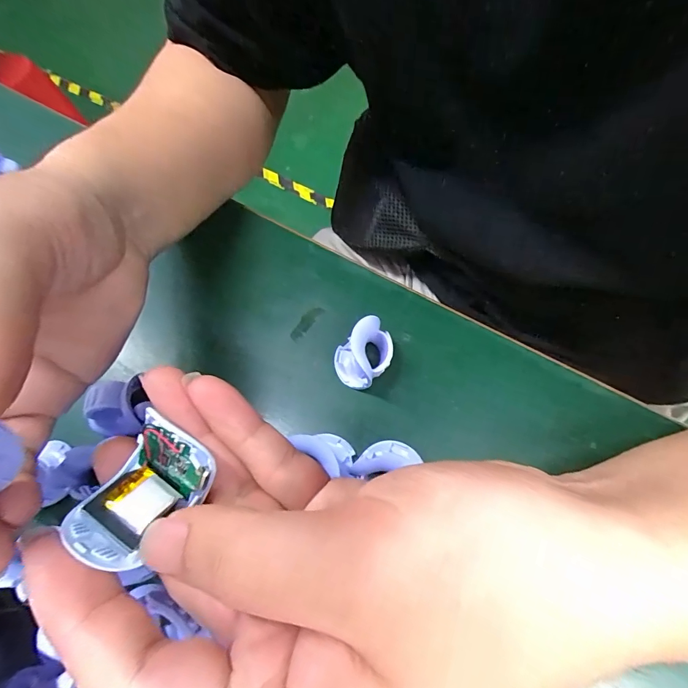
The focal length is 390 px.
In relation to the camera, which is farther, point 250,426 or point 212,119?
point 212,119

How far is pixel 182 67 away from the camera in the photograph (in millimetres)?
274

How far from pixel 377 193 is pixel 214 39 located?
0.164 meters

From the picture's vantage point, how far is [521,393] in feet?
0.698

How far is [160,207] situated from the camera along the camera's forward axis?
210 millimetres

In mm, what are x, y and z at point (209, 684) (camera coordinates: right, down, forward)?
(-30, 77, 88)

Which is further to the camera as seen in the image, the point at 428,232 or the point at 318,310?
the point at 428,232

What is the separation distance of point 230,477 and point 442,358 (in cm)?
14.4

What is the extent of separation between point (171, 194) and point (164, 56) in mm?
157

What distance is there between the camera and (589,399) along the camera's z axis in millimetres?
209

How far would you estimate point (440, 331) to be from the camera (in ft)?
0.791

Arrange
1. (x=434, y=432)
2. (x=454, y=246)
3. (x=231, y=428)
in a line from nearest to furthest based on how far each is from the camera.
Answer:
(x=231, y=428)
(x=434, y=432)
(x=454, y=246)

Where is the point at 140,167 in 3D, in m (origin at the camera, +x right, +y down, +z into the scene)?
(-0.099, -0.086, 0.197)

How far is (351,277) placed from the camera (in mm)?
261

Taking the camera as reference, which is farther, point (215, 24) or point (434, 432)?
point (215, 24)

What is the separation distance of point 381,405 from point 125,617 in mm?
146

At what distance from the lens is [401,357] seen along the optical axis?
231 mm

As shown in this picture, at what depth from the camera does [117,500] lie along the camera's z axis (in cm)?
11.7

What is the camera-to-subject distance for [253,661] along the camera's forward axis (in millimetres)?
89

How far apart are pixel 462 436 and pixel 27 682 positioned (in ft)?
0.671

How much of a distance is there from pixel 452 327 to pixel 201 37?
0.868 feet

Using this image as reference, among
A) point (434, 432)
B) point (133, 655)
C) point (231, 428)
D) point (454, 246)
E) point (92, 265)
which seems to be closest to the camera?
point (133, 655)

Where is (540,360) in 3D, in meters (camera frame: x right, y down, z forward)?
(0.117, 0.010, 0.222)
